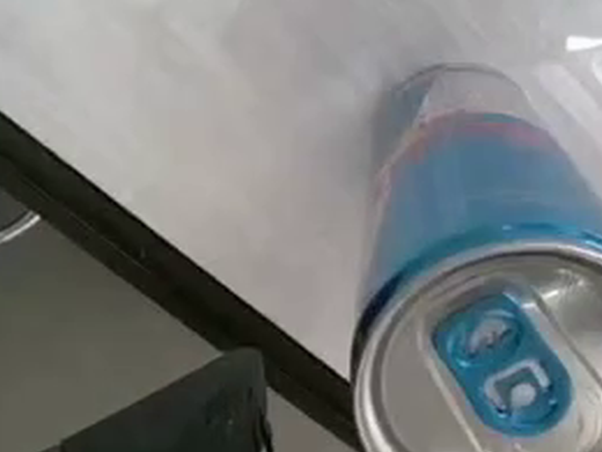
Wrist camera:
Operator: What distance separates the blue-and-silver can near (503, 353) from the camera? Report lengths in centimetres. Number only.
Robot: 11.4
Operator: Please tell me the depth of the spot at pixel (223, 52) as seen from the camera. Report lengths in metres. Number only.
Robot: 0.241
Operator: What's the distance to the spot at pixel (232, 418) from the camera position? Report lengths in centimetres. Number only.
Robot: 9.6
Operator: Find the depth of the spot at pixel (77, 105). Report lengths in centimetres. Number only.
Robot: 25.3
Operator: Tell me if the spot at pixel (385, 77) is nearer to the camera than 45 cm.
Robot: Yes.
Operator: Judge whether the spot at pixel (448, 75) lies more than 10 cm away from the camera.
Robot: Yes.
